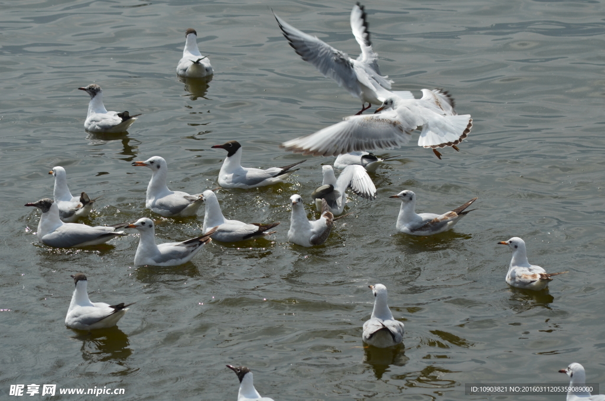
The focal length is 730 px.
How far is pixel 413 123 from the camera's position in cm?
1065

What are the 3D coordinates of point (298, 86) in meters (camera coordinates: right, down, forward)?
(-0.10, -2.70, 17.31)

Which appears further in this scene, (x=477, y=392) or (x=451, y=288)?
(x=451, y=288)

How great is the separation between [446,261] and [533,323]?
179cm

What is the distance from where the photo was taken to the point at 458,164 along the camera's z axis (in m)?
13.4

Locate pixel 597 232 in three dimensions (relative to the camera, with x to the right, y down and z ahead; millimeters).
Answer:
(4223, 453, 10516)

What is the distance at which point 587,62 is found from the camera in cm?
1809

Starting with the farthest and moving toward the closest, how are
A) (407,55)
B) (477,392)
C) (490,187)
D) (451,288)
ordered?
(407,55) → (490,187) → (451,288) → (477,392)

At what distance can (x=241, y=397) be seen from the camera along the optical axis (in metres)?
6.61

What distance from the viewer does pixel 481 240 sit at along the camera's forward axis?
33.9ft

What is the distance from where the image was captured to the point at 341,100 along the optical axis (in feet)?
54.4

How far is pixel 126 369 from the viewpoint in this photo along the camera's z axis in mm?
7395

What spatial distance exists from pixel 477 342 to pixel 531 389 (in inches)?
33.3

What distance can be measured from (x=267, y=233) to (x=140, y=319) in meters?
2.58

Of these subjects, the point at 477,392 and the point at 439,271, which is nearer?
the point at 477,392

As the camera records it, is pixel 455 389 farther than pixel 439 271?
No

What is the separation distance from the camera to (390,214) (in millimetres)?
11336

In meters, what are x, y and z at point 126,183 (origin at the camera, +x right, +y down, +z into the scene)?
(-2.95, -0.29, 12.30)

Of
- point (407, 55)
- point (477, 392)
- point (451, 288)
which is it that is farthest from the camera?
point (407, 55)

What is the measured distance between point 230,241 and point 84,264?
6.48 feet

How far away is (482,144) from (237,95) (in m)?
5.66

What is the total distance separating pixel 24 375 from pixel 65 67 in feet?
40.2

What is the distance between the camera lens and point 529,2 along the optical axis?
72.5 ft
